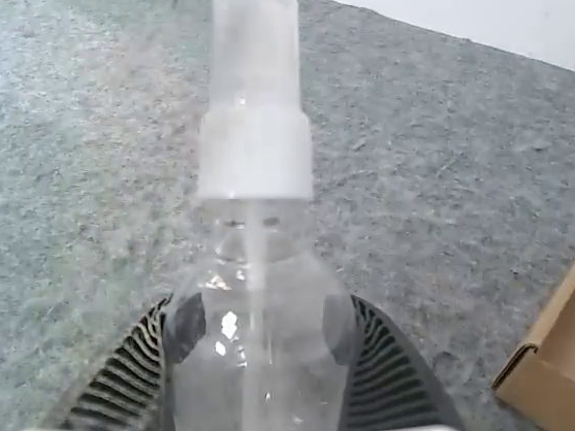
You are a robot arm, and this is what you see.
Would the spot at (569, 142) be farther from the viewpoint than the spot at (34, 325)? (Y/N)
Y
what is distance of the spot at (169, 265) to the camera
around 10.5 in
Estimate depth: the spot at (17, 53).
around 15.9 in
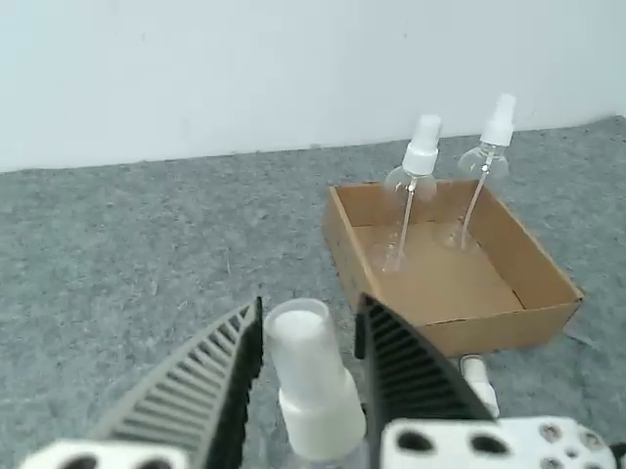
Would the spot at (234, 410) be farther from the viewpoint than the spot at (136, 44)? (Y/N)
N
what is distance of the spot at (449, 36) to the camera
around 18.5 in
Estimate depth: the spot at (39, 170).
around 15.2 in
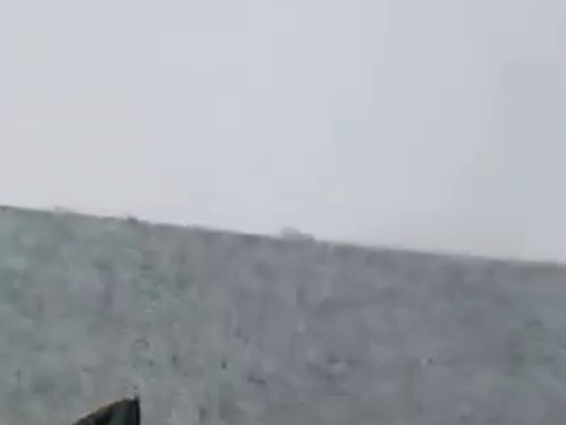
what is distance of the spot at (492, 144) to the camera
around 17.9 in
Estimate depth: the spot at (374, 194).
around 18.9 in
